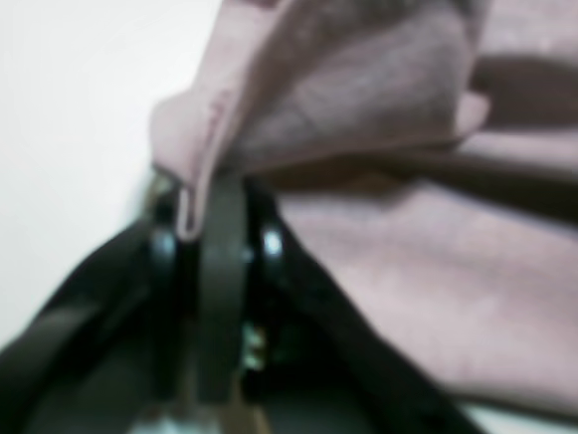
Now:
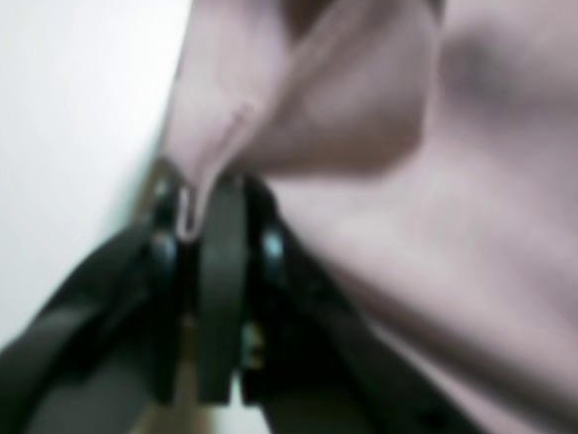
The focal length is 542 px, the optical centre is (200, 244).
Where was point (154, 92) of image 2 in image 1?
hidden
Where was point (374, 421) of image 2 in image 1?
on the gripper
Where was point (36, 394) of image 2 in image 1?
on the gripper
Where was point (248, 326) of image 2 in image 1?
on the gripper
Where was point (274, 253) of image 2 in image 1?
on the gripper
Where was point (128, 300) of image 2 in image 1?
on the gripper
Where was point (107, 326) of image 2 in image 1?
on the gripper
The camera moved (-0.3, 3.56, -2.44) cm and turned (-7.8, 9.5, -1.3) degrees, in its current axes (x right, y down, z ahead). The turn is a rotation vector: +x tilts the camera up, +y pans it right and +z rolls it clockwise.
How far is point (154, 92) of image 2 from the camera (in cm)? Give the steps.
Same point in image 1: hidden, so can't triangulate
Depth by eye ≈ 14.1 cm
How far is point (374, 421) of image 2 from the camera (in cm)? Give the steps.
Same point in image 1: it moves with the camera, so can't triangulate
Depth by eye ≈ 6.3 cm
